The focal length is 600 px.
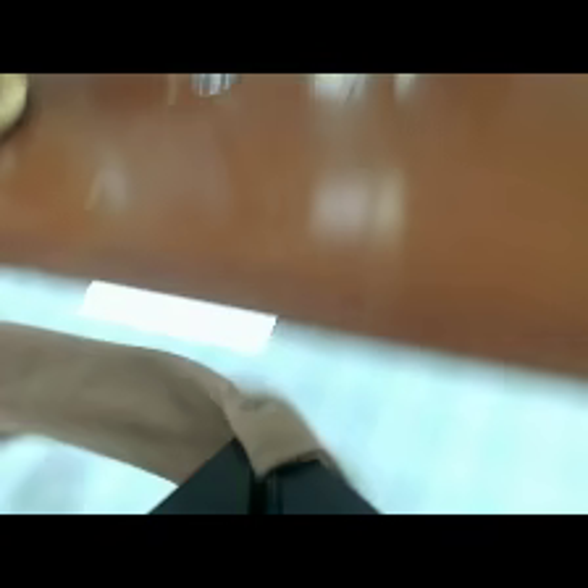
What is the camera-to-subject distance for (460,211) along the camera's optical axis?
32.17 inches

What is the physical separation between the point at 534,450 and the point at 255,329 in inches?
14.06

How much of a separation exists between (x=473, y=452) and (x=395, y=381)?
118 mm

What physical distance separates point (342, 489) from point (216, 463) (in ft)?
0.12

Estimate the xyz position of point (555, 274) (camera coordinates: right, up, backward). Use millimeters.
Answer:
(367, 64, -738)

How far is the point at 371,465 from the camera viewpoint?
0.67 meters

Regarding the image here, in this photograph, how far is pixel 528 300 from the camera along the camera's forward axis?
28.64 inches

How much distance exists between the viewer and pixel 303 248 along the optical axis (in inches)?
33.26

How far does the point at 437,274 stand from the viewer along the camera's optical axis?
0.78 metres

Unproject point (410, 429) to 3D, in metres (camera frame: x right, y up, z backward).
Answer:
(0.175, -0.116, -0.677)

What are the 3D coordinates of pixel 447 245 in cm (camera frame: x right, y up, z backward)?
(25.4, 10.7, -79.4)

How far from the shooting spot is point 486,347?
0.71m

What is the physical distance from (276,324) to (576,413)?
14.17 inches

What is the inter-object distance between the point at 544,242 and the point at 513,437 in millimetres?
270

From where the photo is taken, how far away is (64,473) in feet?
2.53

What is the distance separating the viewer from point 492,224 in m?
0.80

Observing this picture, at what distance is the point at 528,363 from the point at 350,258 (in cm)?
26.1

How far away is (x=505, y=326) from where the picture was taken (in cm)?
71.5
